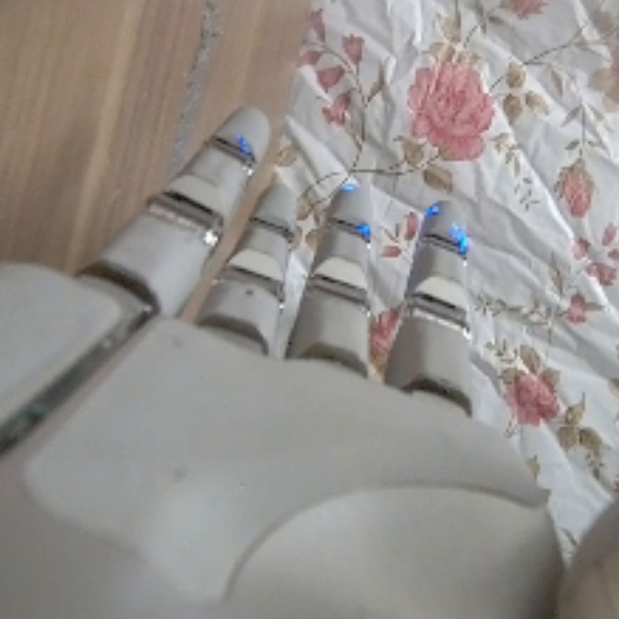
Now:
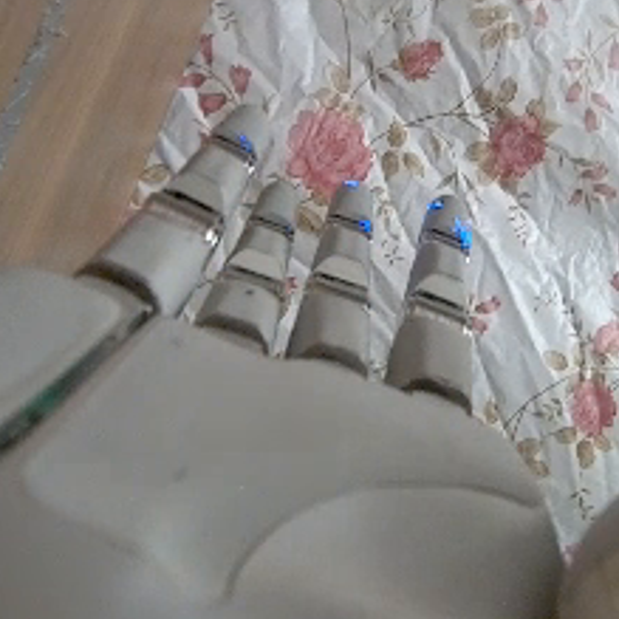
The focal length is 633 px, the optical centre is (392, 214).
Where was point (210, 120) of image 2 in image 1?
[331, 94]
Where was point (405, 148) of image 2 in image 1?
[526, 88]
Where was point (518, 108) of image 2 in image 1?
out of view
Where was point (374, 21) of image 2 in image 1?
out of view
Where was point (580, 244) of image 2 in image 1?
out of view
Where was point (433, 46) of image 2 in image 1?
out of view
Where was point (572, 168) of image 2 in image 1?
out of view
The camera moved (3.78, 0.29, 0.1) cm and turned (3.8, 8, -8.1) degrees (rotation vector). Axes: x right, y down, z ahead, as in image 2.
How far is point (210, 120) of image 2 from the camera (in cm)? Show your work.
Same point in image 1: (331, 94)
Lens distortion: small, but non-square pixels can throw off triangulation
Estimated depth ≈ 54.3 cm
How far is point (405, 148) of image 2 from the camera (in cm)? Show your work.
Same point in image 1: (526, 88)
Lens distortion: small, but non-square pixels can throw off triangulation
Estimated depth ≈ 57.7 cm
